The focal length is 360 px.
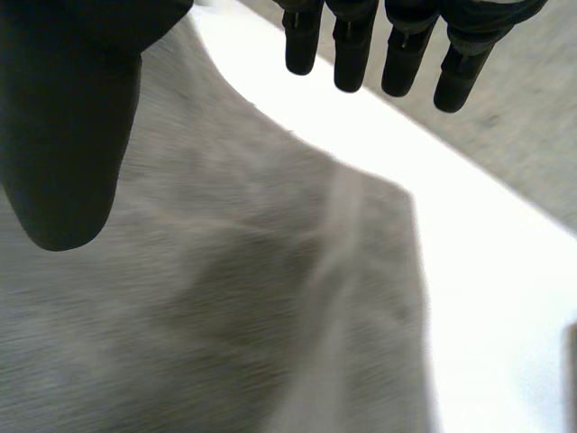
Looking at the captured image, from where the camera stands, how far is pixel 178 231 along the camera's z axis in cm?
23.8

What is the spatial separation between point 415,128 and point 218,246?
1.640 feet

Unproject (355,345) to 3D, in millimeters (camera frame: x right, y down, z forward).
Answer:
(48, 89, 241)

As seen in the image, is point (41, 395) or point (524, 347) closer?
point (41, 395)

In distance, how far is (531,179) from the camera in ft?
1.901

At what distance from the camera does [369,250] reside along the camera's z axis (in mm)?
316

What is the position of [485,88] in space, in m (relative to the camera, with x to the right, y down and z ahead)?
(0.325, -0.202, 0.571)

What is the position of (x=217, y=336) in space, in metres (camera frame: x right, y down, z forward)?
(-0.039, 0.071, 0.205)

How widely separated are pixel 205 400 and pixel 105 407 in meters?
0.047

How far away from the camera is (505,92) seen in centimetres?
55.7

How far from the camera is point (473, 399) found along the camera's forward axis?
24.8cm

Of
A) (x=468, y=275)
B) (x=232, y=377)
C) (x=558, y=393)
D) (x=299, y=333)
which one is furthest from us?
(x=468, y=275)

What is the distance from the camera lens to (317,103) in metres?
0.530

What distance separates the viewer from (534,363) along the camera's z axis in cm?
29.8

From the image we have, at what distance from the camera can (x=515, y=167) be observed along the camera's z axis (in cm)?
58.7

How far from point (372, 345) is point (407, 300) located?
0.065m

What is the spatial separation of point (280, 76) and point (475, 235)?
36.1 cm

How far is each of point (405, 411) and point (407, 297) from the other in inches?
3.81

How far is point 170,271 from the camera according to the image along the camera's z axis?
0.218m

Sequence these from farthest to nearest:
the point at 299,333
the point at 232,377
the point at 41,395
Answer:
the point at 299,333 > the point at 232,377 > the point at 41,395

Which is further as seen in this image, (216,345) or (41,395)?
(216,345)

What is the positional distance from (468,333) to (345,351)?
0.422 ft

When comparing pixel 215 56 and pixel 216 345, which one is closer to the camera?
pixel 216 345
